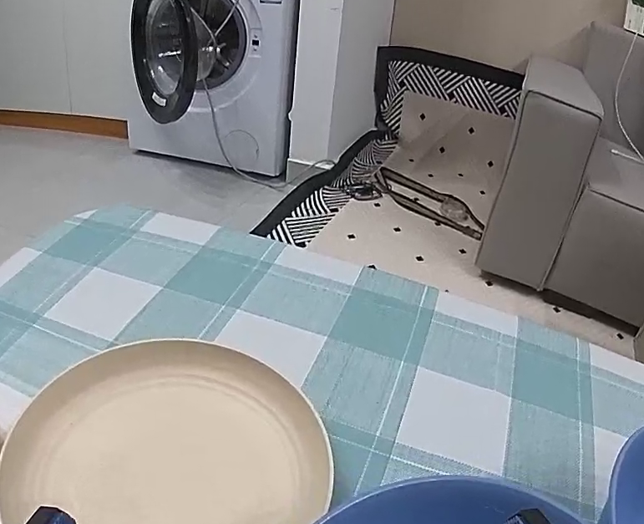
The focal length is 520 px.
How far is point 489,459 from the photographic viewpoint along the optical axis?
0.308 metres

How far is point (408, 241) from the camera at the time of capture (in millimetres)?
1411

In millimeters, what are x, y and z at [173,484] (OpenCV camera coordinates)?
(-87, 128, 269)

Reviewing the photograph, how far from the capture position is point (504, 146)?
1.813 m

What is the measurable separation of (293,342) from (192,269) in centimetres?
12.7

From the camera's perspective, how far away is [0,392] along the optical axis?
30.7 centimetres

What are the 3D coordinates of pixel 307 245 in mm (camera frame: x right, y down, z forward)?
(-36, -43, 1331)

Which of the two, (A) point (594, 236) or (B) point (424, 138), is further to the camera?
(B) point (424, 138)

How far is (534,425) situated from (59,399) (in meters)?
0.330

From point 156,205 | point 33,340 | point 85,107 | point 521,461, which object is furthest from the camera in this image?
point 85,107

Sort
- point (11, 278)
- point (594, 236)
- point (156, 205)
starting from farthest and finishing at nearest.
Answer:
point (156, 205), point (594, 236), point (11, 278)

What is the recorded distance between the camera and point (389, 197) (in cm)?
162.3

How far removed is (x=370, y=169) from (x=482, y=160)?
1.493 feet

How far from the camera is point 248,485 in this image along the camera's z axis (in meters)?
0.273

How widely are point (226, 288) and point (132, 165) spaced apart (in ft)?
4.813

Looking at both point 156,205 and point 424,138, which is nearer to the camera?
point 156,205

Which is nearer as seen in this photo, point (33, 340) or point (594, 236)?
point (33, 340)

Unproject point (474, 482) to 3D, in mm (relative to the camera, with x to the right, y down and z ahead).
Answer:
(65, 89, 193)

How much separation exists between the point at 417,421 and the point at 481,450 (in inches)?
1.92

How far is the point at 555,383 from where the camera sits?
0.374m

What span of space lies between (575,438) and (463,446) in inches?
3.73

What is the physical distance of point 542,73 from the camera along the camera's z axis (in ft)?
4.039

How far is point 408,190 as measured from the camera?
5.559ft
